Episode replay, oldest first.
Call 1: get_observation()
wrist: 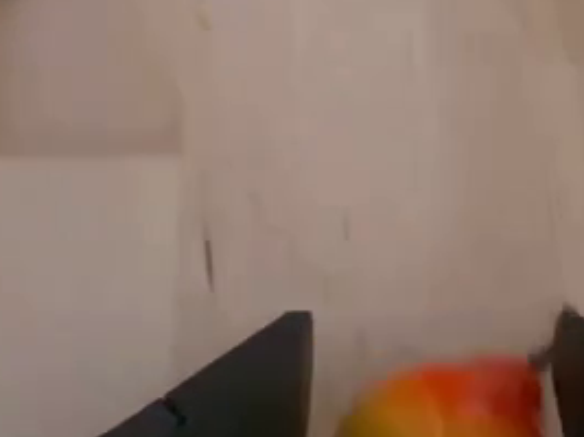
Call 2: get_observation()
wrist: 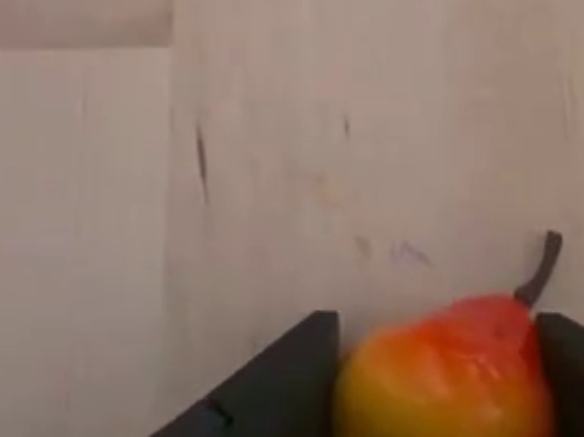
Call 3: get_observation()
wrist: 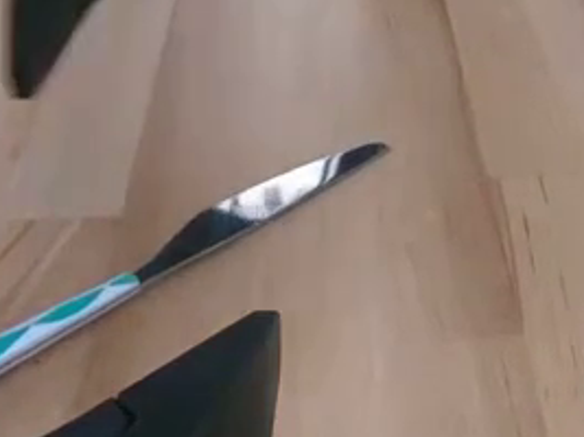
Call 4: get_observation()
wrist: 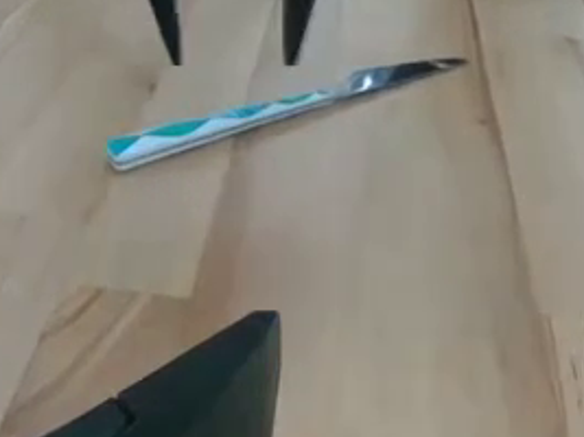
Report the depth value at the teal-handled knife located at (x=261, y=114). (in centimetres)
36.5 centimeters.
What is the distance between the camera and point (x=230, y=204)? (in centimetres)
31.9 centimeters.
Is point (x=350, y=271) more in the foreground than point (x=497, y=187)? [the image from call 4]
Yep.
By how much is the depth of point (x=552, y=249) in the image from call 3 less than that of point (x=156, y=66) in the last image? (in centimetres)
15.0 centimeters.
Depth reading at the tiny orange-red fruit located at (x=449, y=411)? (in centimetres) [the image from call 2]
8.5 centimeters.
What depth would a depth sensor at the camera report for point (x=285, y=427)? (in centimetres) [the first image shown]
8.6 centimeters.
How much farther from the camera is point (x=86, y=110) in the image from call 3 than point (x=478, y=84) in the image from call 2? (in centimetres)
19.7 centimeters.
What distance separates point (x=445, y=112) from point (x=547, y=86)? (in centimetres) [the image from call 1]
2.1 centimeters.
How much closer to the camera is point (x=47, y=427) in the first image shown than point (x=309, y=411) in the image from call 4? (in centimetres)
12.0 centimeters.
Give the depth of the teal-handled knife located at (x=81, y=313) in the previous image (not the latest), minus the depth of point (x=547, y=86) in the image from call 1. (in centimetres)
10.5 centimeters.
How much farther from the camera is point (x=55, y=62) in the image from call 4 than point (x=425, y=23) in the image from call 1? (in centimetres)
25.1 centimeters.
